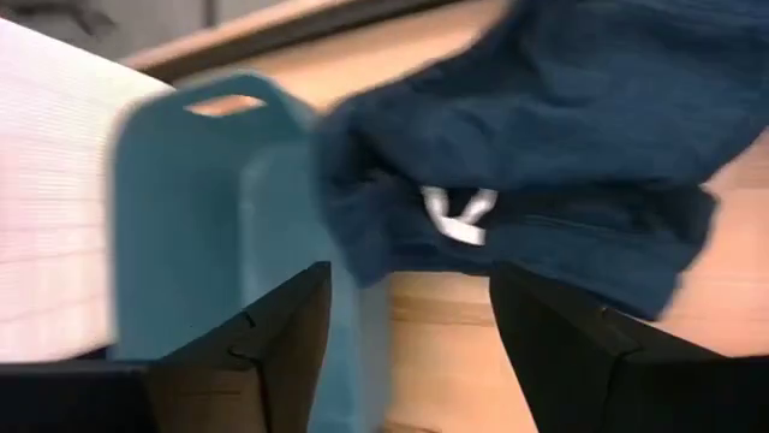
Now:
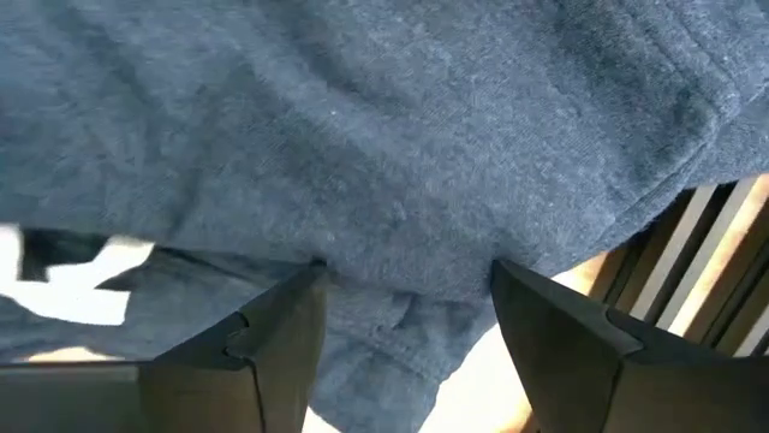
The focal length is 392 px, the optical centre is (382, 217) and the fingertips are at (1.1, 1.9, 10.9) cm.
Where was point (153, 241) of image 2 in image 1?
[496, 190]
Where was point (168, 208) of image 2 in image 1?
[503, 169]
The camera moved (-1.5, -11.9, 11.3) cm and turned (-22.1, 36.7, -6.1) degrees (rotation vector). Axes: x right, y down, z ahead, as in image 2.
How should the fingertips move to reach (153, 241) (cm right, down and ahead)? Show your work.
Match in image 1: (496, 190)
Lens distortion: small
Corrected for the turn = (496, 190) rotated by (22.1, -36.7, 6.1) degrees = (243, 17)
Parallax in y = 17 - 241 = -224 px
Pixels from centre = 17 - 217 = -200 px
Depth = (focal length * move down - pixels from centre * move ahead) / parallax = (392 * (-11.9) - (-200) * 11.3) / (-224) = (-4664.8 - (-2260)) / (-224) = -2404.8 / (-224) = 10.7 cm
Right of the camera = (x - centre x) * depth / focal length = (153 - 382) * 10.7 / 392 = -6.3 cm
Down from the camera = (y - centre y) * depth / focal length = (241 - 217) * 10.7 / 392 = 0.7 cm
From the fingertips = (right, down, depth) - fingertips = (-6.3, 0.7, 10.7) - (1.1, 1.9, 10.9) = (-7.4, -1.2, -0.2) cm
Between the fingers? no
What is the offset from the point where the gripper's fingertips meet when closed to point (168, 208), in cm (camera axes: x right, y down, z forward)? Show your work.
Match in image 1: (503, 169)
Lens distortion: small
Corrected for the turn = (503, 169) rotated by (22.1, -36.7, 6.1) degrees = (253, -7)
Parallax in y = -7 - 208 = -215 px
Pixels from centre = -7 - 217 = -224 px
Depth = (focal length * move down - pixels from centre * move ahead) / parallax = (392 * (-11.9) - (-224) * 11.3) / (-215) = (-4664.8 - (-2531.2)) / (-215) = -2133.6 / (-215) = 9.9 cm
Right of the camera = (x - centre x) * depth / focal length = (168 - 382) * 9.9 / 392 = -5.4 cm
Down from the camera = (y - centre y) * depth / focal length = (208 - 217) * 9.9 / 392 = -0.2 cm
From the fingertips = (right, down, depth) - fingertips = (-5.4, -0.2, 9.9) - (1.1, 1.9, 10.9) = (-6.5, -2.1, -1.0) cm
Between the fingers? no
